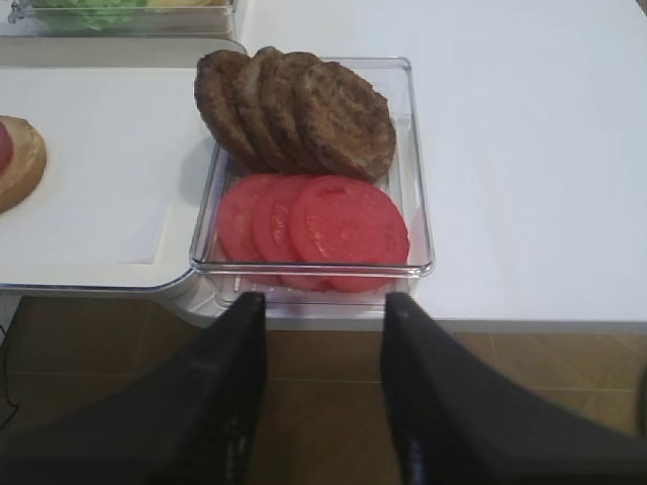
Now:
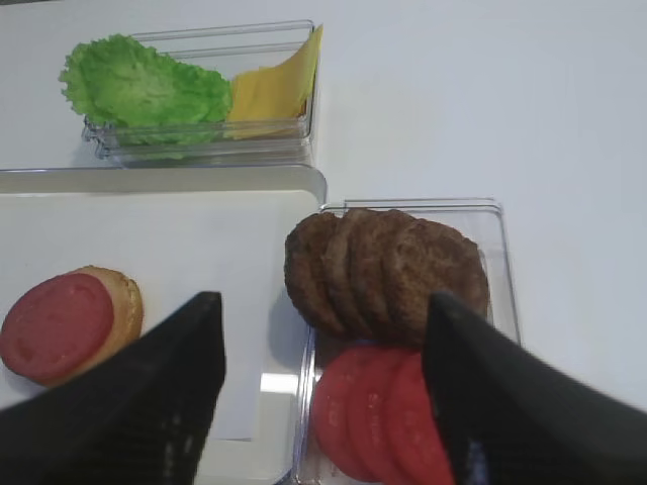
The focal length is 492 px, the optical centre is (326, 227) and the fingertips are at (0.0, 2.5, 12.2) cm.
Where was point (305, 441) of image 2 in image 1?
[208, 241]
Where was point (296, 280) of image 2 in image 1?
[206, 91]
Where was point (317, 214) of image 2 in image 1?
[233, 49]
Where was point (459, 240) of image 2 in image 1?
[370, 92]
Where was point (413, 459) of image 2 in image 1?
[313, 250]
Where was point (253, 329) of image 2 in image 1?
[163, 176]
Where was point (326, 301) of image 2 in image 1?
[235, 119]
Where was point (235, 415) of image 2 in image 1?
[138, 243]
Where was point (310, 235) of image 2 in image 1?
[224, 61]
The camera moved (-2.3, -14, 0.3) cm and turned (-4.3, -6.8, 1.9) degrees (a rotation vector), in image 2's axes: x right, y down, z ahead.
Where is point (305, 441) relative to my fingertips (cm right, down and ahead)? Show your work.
Same point in image 1: (208, 241)
Lens distortion: small
With the camera's turn undone = (208, 241) rotated by (4.3, 6.8, -1.9) degrees = (268, 207)
Shift in y = 207 - 441 = -234 px
Pixels from centre = 207 - 227 = -20 px
Depth = (focal length * move down - pixels from centre * move ahead) / shift = (492 * (-14) - (-20) * 0.3) / (-234) = (-6888 - (-6)) / (-234) = -6882 / (-234) = 29.4 cm
Right of the camera = (x - centre x) * depth / focal length = (305 - 326) * 29.4 / 492 = -1.3 cm
Down from the camera = (y - centre y) * depth / focal length = (441 - 227) * 29.4 / 492 = 12.8 cm
Offset = (right, down, depth) - fingertips = (-1.3, 12.8, 29.4) - (0.0, 2.5, 12.2) = (-1.3, 10.3, 17.2) cm
Between the fingers? no
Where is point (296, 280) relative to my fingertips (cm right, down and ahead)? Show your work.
Same point in image 1: (206, 91)
Lens distortion: small
With the camera's turn undone = (206, 91) rotated by (4.3, 6.8, -1.9) degrees = (259, 57)
Shift in y = 57 - 280 = -223 px
Pixels from centre = 57 - 227 = -170 px
Depth = (focal length * move down - pixels from centre * move ahead) / shift = (492 * (-14) - (-170) * 0.3) / (-223) = (-6888 - (-51)) / (-223) = -6837 / (-223) = 30.7 cm
Right of the camera = (x - centre x) * depth / focal length = (296 - 326) * 30.7 / 492 = -1.9 cm
Down from the camera = (y - centre y) * depth / focal length = (280 - 227) * 30.7 / 492 = 3.3 cm
Offset = (right, down, depth) - fingertips = (-1.9, 3.3, 30.7) - (0.0, 2.5, 12.2) = (-1.9, 0.8, 18.5) cm
Between the fingers? no
